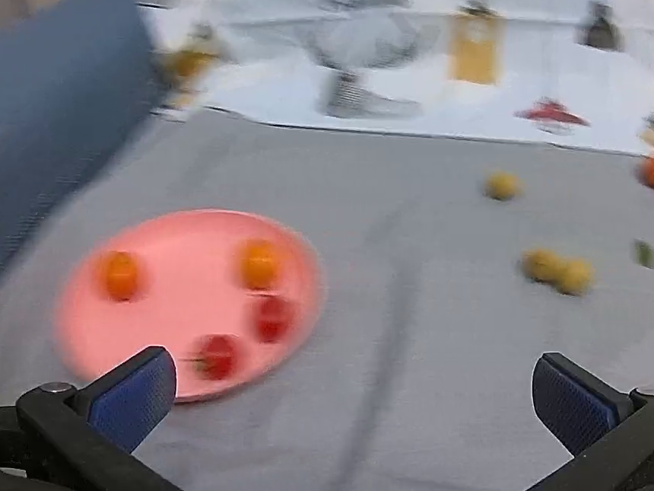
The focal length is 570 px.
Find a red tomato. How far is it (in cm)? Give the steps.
Location: (274, 310)
Edge pixels: (273, 294), (273, 341)
Size in pixels = 341 - 294 = 47 px
True size ≈ 3.4 cm
Depth = focal length × true size / size in pixels = 570 × 3.4 / 47 = 41.2 cm
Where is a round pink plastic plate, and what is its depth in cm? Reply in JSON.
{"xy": [193, 297], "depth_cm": 43.5}
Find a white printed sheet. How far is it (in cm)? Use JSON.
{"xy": [578, 53], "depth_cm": 68.8}
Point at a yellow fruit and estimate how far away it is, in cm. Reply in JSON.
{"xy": [573, 276], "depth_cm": 41.8}
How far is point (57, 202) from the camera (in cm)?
51.5
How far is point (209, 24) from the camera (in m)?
0.73
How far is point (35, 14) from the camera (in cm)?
62.0
